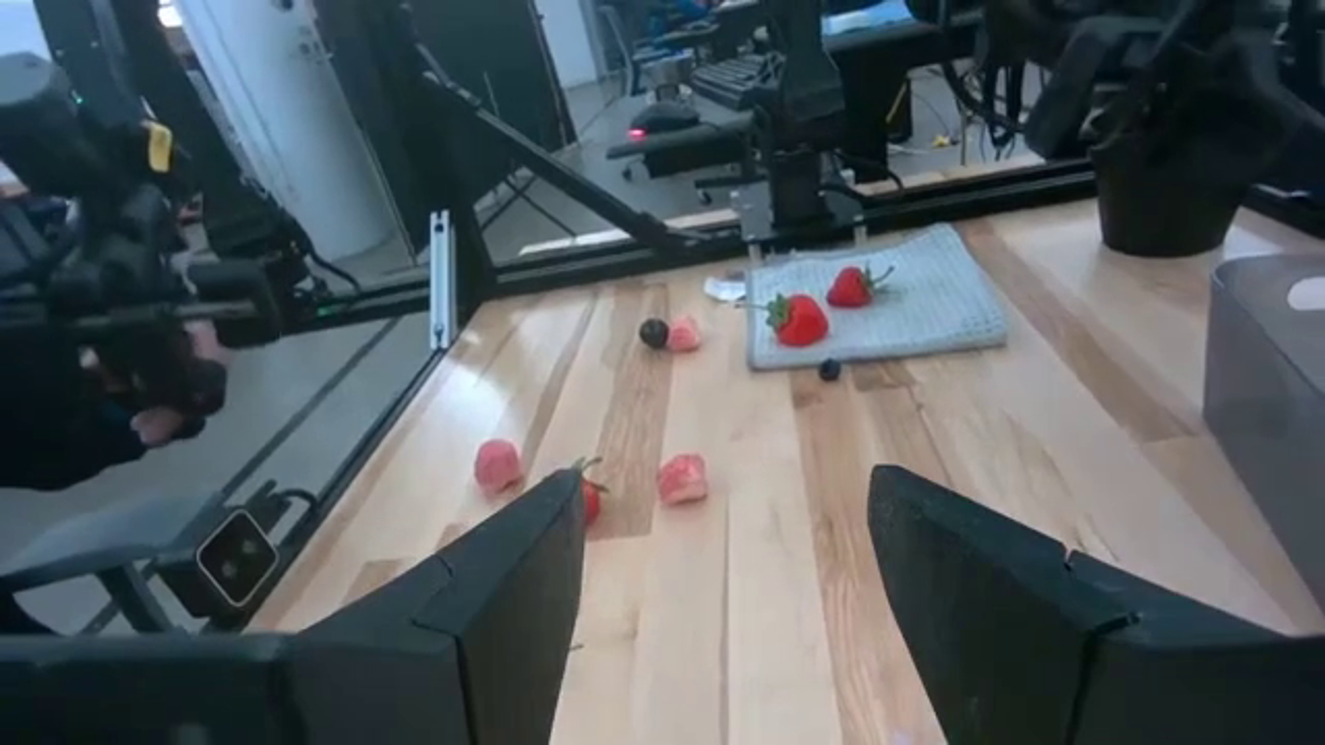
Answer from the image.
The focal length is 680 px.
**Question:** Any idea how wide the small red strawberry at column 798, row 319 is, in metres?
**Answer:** I'd say 0.042 m.

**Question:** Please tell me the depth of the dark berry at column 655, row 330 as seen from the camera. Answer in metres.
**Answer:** Its depth is about 0.558 m.

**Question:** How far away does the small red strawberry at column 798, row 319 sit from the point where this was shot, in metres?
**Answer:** It's 0.491 m away.

